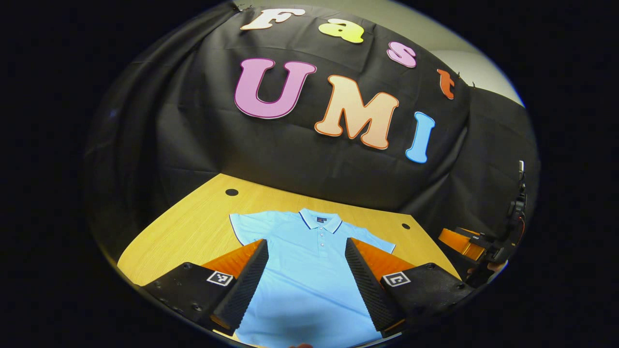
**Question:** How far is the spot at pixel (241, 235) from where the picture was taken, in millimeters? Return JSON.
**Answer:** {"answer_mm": 366}

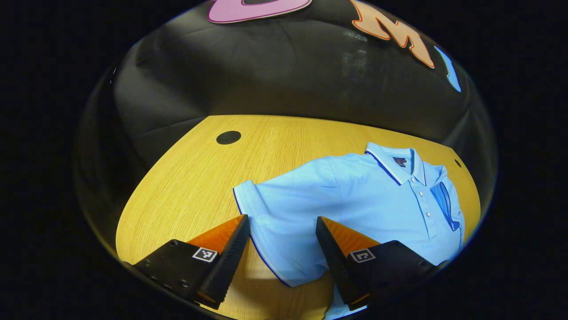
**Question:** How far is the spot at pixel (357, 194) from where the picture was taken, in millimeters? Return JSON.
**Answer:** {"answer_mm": 174}

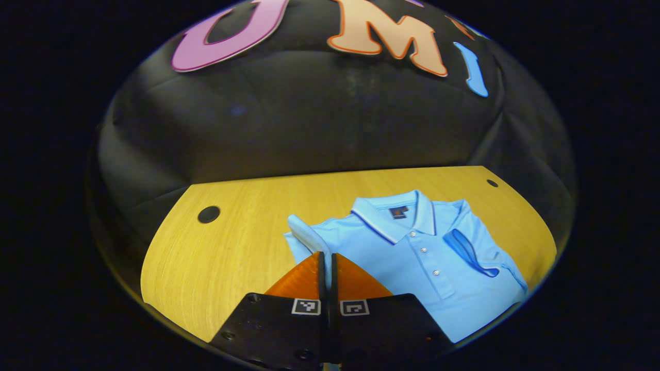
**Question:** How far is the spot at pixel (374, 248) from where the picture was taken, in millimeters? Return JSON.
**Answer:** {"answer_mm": 218}

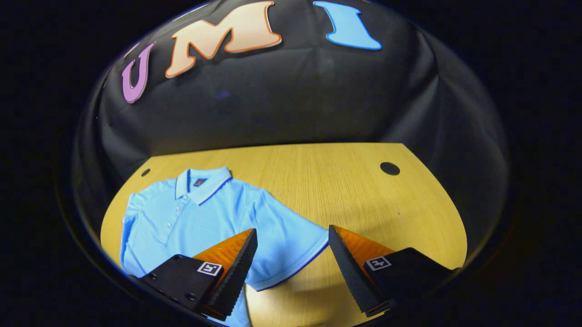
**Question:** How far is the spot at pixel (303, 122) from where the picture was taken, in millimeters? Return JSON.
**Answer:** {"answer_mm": 386}

